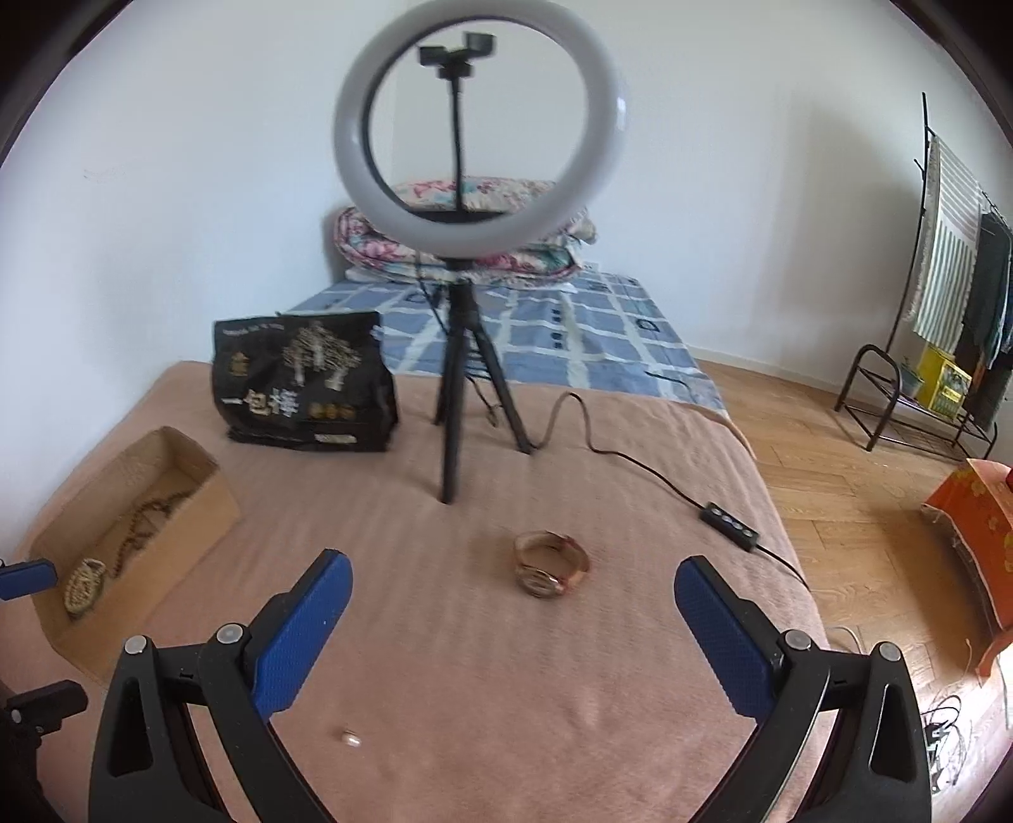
[request] Not the length, the width: how wide is the watch?
[reply] 0.060 meters
